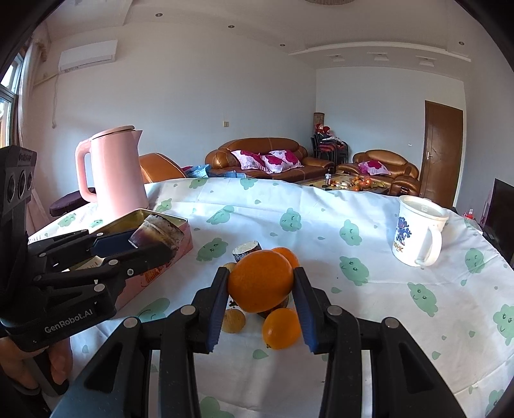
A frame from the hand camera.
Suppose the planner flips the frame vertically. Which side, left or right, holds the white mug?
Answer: right
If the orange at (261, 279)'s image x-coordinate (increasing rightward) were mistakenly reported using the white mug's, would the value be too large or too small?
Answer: too large
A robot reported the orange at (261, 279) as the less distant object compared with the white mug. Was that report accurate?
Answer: yes
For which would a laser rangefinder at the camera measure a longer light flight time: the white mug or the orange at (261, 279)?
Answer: the white mug
